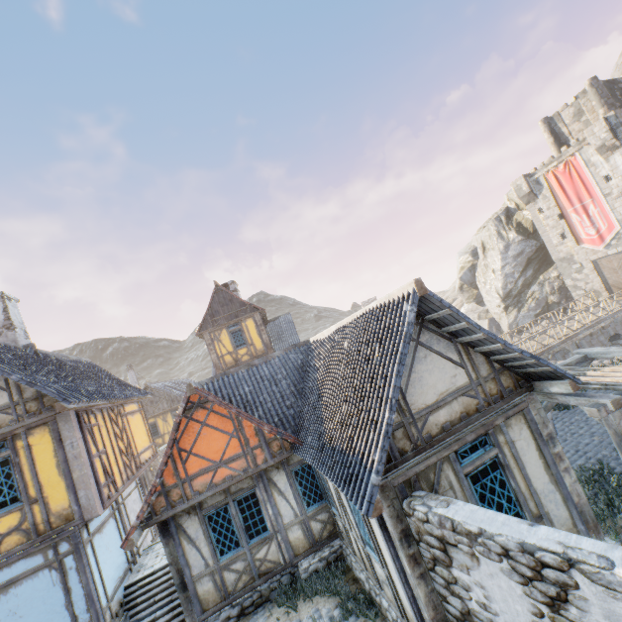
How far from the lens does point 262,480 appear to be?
31.4 feet

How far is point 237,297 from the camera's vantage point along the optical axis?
22.4m

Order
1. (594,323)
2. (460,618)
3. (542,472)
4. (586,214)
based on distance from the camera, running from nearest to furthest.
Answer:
(460,618), (542,472), (594,323), (586,214)

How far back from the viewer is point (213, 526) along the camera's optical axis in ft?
29.7

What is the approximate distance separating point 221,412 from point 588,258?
37.1m

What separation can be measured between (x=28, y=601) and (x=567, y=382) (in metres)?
13.5

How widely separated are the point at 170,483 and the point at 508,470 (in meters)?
8.14

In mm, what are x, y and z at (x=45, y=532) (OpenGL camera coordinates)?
(-7002, -5838, -8293)

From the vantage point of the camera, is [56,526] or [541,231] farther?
[541,231]

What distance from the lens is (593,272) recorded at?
100ft

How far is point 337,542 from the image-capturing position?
953cm

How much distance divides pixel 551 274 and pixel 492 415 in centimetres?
3741

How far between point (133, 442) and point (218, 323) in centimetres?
1023

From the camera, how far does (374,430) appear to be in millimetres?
5405

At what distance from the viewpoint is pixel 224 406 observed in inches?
340

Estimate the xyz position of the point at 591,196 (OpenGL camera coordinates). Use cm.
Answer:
(2528, 1026, -2873)

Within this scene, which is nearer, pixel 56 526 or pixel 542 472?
pixel 542 472

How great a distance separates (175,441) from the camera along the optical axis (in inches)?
346

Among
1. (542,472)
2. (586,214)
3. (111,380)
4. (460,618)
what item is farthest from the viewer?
(586,214)

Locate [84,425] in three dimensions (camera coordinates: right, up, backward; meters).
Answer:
(-6.78, -3.44, -9.43)

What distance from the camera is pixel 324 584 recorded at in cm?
828

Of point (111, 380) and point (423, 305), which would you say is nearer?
point (423, 305)

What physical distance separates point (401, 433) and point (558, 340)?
22.9 meters
